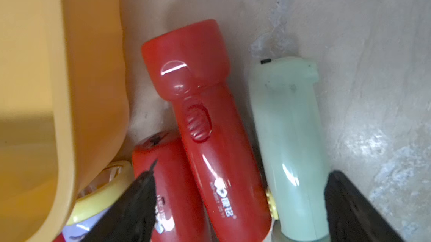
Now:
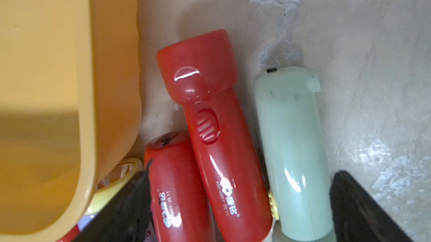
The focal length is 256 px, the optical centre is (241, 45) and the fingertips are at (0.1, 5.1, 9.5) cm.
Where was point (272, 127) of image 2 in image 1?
[268, 121]
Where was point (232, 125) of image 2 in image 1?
[225, 122]
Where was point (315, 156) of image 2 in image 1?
[315, 150]
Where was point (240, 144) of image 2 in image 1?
[234, 141]
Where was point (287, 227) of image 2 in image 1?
[287, 227]
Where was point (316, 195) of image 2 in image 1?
[317, 191]
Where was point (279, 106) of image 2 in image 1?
[275, 99]
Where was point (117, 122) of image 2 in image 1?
[101, 123]
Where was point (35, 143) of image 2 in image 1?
[16, 150]
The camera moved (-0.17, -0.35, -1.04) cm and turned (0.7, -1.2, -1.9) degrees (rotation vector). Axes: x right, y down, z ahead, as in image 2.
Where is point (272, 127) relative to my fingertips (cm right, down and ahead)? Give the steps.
Same point in image 1: (268, 121)
Lens distortion: small
With the camera's turn undone = (268, 121) rotated by (-0.7, 1.2, 1.9) degrees = (271, 126)
Shift in x = 271 − 272 = -1 px, too small to triangulate
Estimated depth ≈ 14.5 cm
Right of the camera ≈ 1.8 cm
Down from the camera ≈ 4.3 cm
Offset = (right, down, depth) − fingertips = (1.8, 4.3, 14.5) − (0.1, 5.1, 9.5) = (1.7, -0.8, 5.0) cm
Would closing now pinch that exact spot? no
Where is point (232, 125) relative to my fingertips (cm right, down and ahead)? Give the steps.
Same point in image 1: (225, 122)
Lens distortion: small
With the camera's turn undone = (225, 122) rotated by (-0.7, 1.2, 1.9) degrees = (228, 125)
Shift in x = 228 − 232 = -4 px, too small to triangulate
Estimated depth ≈ 15.0 cm
Right of the camera ≈ -0.5 cm
Down from the camera ≈ 4.4 cm
Offset = (right, down, depth) − fingertips = (-0.5, 4.4, 15.0) − (0.1, 5.1, 9.5) = (-0.6, -0.7, 5.5) cm
Would closing now pinch that exact spot? no
